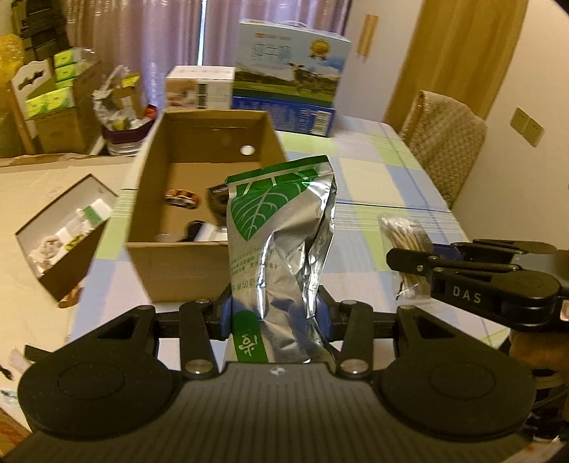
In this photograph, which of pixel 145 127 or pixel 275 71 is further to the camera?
pixel 145 127

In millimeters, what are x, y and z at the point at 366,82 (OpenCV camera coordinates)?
(404, -644, 1027)

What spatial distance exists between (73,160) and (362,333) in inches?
51.36

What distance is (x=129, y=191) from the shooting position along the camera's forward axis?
0.476m

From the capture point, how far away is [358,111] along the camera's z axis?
1.132 metres

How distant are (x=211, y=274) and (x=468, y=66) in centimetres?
111.9

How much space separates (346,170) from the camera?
639 millimetres

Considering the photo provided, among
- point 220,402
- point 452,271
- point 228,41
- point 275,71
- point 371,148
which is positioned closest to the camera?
point 220,402

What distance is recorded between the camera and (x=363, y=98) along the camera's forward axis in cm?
107.0

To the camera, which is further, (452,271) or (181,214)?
(181,214)

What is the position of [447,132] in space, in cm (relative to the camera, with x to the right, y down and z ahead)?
(67.7, -36.8, 85.2)

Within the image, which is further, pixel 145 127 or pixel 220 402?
pixel 145 127

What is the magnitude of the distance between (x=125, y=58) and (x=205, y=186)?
1.534 m

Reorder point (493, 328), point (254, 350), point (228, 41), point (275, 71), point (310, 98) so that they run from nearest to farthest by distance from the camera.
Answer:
point (254, 350) → point (493, 328) → point (275, 71) → point (310, 98) → point (228, 41)

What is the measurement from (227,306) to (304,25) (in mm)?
1669

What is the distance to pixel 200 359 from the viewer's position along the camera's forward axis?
6.2cm

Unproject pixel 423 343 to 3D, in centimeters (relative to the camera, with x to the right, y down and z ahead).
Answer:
(4.3, 3.5, 6.4)

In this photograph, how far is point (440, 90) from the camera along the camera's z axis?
78.1 cm

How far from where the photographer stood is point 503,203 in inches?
31.14

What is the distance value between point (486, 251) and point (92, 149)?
4.801 feet

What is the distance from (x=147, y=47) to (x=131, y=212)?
163.5 centimetres

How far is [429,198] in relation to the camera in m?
0.627

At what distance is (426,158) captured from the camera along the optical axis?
0.920 m
